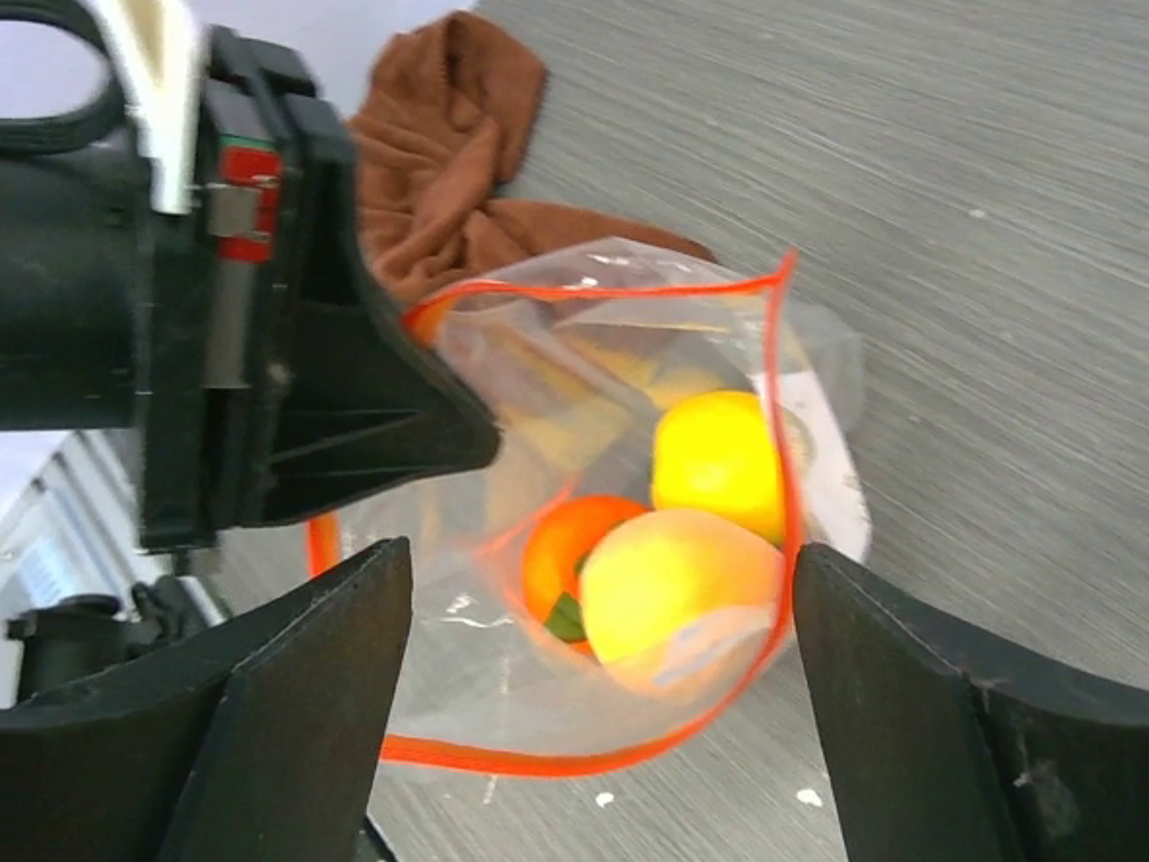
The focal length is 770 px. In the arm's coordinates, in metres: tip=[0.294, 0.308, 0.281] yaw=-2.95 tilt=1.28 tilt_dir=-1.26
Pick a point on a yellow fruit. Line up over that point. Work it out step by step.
Yellow fruit: at (680, 585)
Where the gripper would land: (802, 688)
Error right in the image ≈ -0.025 m
Error up in the image ≈ 0.027 m
Image right, in the arm's axes = (cos(yaw), sin(yaw)) = (cos(-2.95), sin(-2.95)) = (-0.982, -0.190)
Image up, in the arm's axes = (-sin(yaw), cos(yaw)) = (0.190, -0.982)
Move = error right × image right + error up × image up = -0.025 × (-0.982, -0.190) + 0.027 × (0.190, -0.982) = (0.030, -0.022) m
Target = tip + move = (0.294, 0.308) + (0.030, -0.022) = (0.324, 0.286) m
Length of the move = √(0.030² + (-0.022)²) = 0.037 m
Already lined up (within 0.02 m)? 0.037 ≥ 0.02, so no
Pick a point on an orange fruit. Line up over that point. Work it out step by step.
Orange fruit: at (575, 525)
Where the gripper would land: (802, 688)
Error right in the image ≈ -0.086 m
Error up in the image ≈ 0.069 m
Image right, in the arm's axes = (cos(yaw), sin(yaw)) = (cos(-2.95), sin(-2.95)) = (-0.982, -0.190)
Image up, in the arm's axes = (-sin(yaw), cos(yaw)) = (0.190, -0.982)
Move = error right × image right + error up × image up = -0.086 × (-0.982, -0.190) + 0.069 × (0.190, -0.982) = (0.098, -0.051) m
Target = tip + move = (0.294, 0.308) + (0.098, -0.051) = (0.392, 0.257) m
Length of the move = √(0.098² + (-0.051)²) = 0.110 m
Already lined up (within 0.02 m)? 0.110 ≥ 0.02, so no
